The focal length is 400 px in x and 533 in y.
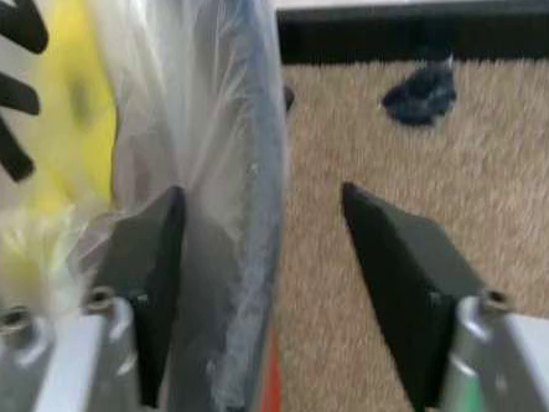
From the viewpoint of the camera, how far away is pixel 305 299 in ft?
1.133

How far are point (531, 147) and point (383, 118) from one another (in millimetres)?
117

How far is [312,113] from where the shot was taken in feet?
1.339

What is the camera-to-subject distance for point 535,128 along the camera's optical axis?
364 millimetres

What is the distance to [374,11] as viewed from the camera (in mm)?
377

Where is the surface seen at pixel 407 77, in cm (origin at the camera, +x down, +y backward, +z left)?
(-9.1, -40.0, -12.3)

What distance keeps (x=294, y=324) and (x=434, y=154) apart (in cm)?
16.6

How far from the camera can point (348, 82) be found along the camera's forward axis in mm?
412

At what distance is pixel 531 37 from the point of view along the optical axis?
0.369 metres

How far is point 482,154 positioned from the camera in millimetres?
365

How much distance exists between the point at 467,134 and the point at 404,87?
6.4 cm

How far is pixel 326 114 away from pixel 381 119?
51 millimetres

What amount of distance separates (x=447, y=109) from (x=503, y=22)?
0.065 m

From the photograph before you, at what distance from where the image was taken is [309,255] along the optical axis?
1.176ft

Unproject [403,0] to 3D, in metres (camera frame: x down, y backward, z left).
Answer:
(-0.134, -0.367, -0.110)

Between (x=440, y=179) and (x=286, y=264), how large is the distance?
0.465ft

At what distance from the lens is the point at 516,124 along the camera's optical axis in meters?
0.368

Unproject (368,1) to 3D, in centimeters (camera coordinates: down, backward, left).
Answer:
(-13.7, -37.4, -8.2)
